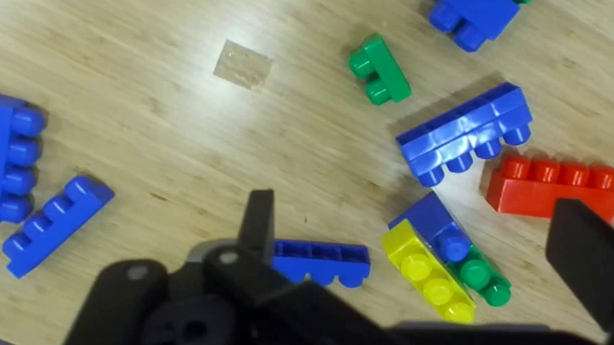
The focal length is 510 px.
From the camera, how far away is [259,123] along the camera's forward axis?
1.701ft

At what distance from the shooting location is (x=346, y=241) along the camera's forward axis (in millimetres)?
562

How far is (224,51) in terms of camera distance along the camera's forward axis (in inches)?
19.37

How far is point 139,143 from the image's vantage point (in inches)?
20.64

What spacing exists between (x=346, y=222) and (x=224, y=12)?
25.1 centimetres

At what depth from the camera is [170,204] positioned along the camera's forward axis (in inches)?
21.52

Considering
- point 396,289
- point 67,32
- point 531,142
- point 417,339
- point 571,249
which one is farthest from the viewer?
point 396,289

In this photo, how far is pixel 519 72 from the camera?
0.504 metres

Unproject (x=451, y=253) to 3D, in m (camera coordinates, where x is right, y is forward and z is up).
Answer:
(0.131, 0.461, -0.073)

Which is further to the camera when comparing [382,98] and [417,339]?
[382,98]

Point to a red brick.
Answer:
(553,194)

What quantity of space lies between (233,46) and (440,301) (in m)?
0.301

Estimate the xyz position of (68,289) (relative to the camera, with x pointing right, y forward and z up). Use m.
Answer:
(-0.263, 0.579, -0.129)

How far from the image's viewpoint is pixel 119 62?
49.5 cm

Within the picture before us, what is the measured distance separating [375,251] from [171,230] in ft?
0.730

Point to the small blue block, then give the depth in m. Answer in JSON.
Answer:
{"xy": [475, 8], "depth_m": 0.452}

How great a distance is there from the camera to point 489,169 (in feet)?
1.768

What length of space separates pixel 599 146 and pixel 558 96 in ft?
0.245

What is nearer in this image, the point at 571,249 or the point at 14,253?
the point at 571,249

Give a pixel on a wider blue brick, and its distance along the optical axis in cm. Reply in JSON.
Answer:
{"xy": [467, 130], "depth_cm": 49.0}
